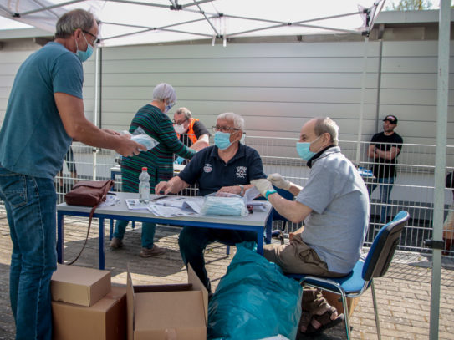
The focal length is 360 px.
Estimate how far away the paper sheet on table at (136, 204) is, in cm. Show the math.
Opposite edges: (126, 204), (148, 204)
Physical span ~ 16.1 cm
Span in pixels = 148 - 126 = 22 px
Depth = focal length * physical span / span in pixels = 360 * 16.1 / 22 = 263.5 cm
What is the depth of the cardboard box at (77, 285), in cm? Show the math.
Opposite edges: (51, 281), (110, 290)
Physical span ~ 31.9 cm
Span in pixels = sqrt((110 - 51)**2 + (290 - 281)**2) = 60 px
Depth = focal length * physical span / span in pixels = 360 * 31.9 / 60 = 191.4 cm
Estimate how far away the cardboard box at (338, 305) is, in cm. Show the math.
Opposite edges: (322, 292), (360, 300)
Physical span ~ 27.8 cm
Span in pixels = sqrt((360 - 322)**2 + (300 - 292)**2) = 39 px
Depth = focal length * physical span / span in pixels = 360 * 27.8 / 39 = 256.6 cm
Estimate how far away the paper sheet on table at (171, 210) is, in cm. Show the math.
Opposite edges: (147, 208), (195, 214)
Physical span ~ 32.7 cm
Span in pixels = sqrt((195 - 147)**2 + (214 - 208)**2) = 48 px
Depth = focal length * physical span / span in pixels = 360 * 32.7 / 48 = 245.3 cm
